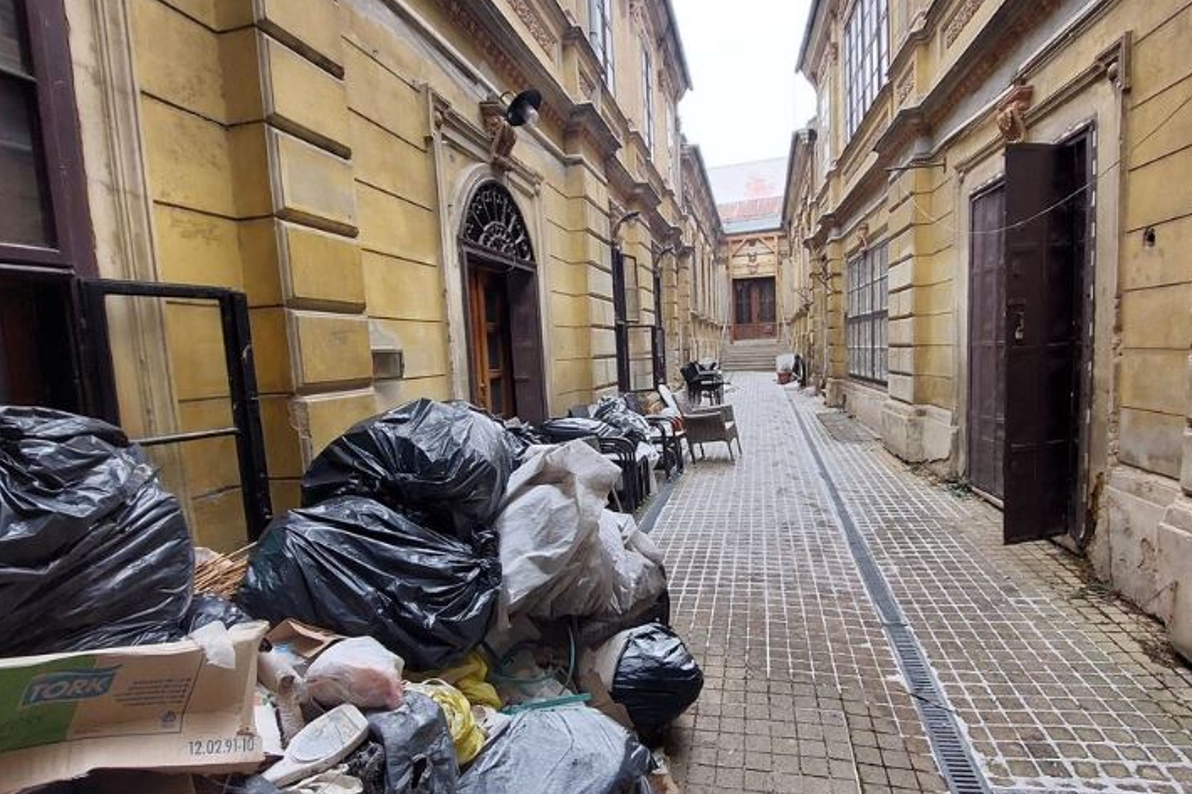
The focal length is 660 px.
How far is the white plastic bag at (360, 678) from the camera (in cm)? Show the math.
Edges: (303, 674), (403, 674)
Actual span ≈ 28.1 cm
Apparent span = 403 − 303 = 100 px
Distance = focal length × actual span ÷ apparent span = 660 × 28.1 ÷ 100 = 185.5 cm
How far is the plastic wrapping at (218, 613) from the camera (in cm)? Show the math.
Edges: (185, 623), (249, 616)
Actual span ≈ 19.8 cm
Apparent span = √((249 − 185)² + (623 − 616)²) = 64 px
Distance = focal length × actual span ÷ apparent span = 660 × 19.8 ÷ 64 = 204.2 cm
